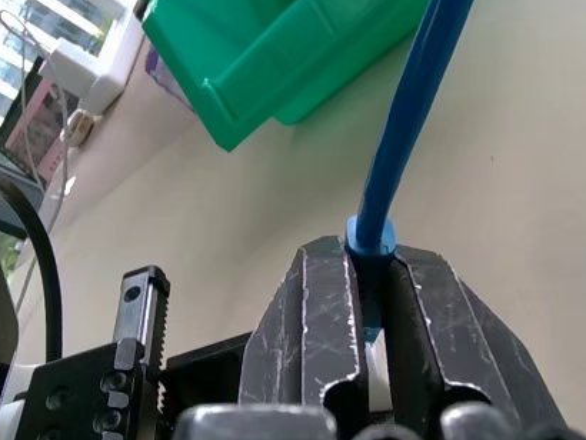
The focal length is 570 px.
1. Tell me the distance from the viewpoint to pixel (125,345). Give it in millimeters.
146 millimeters
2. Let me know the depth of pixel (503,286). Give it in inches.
5.6 inches
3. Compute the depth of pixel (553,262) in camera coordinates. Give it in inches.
5.3 inches
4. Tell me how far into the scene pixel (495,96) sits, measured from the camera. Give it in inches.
7.0 inches
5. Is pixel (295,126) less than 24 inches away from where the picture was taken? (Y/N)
Y
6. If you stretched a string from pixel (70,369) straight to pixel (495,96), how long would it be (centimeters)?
14.8 centimeters
